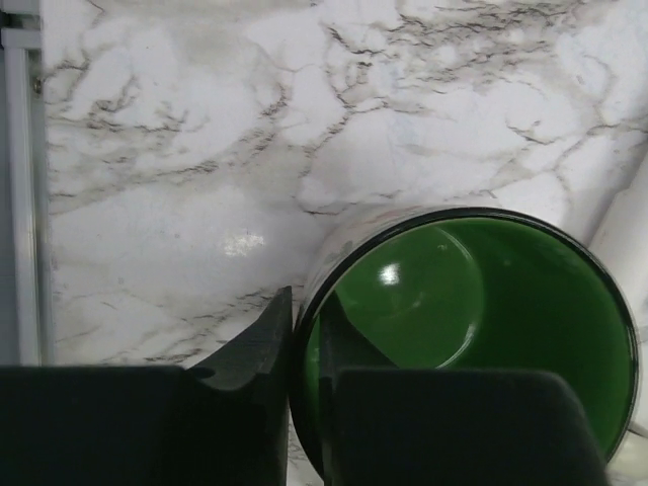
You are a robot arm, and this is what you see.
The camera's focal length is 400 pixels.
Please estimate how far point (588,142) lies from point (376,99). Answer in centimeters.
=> Straight line: 12.8 cm.
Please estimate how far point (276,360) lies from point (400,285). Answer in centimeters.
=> Straight line: 11.2 cm.
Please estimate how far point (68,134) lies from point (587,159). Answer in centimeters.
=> Straight line: 29.0 cm.
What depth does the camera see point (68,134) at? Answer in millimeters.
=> Roughly 206 mm from the viewpoint.
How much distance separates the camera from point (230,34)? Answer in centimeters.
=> That's 20.9 cm.
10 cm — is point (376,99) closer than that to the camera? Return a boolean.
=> false
